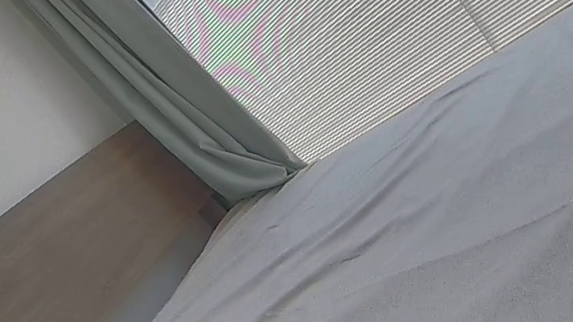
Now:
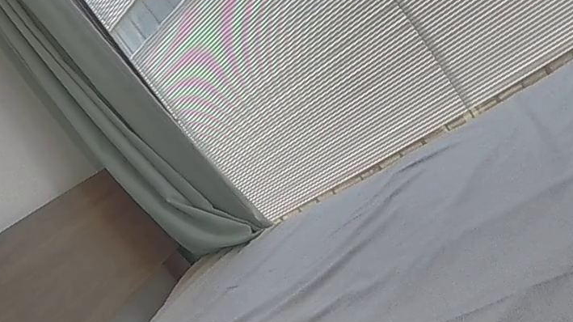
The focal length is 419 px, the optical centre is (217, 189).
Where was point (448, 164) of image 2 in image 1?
[487, 89]
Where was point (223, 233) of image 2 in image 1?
[258, 176]
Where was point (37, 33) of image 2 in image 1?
out of view
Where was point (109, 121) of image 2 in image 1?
[136, 71]
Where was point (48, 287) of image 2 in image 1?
[86, 240]
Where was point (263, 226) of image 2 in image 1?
[298, 168]
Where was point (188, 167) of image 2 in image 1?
[219, 111]
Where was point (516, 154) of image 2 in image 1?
[557, 72]
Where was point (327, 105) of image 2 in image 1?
[357, 39]
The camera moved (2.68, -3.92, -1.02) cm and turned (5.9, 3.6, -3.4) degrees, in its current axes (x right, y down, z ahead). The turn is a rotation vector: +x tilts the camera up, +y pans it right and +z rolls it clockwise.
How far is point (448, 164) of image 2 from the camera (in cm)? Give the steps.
In image 1: (487, 89)
Lens distortion: too large to triangulate
Estimated depth ≈ 79.9 cm
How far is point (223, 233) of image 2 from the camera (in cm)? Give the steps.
In image 1: (258, 176)
Lens distortion: small
Corrected for the turn = (258, 176) rotated by (-5.9, -3.6, 3.4) degrees = (231, 221)
Parallax in y = 221 - 233 = -12 px
Pixels from centre = 221 - 189 = 32 px
Depth = (focal length · move down - pixels from centre · move ahead) / parallax = (419 · (-3.92) - 32 · (-1.02)) / (-12) = (-1642.48 - (-32.64)) / (-12) = -1609.84 / (-12) = 134.2 cm
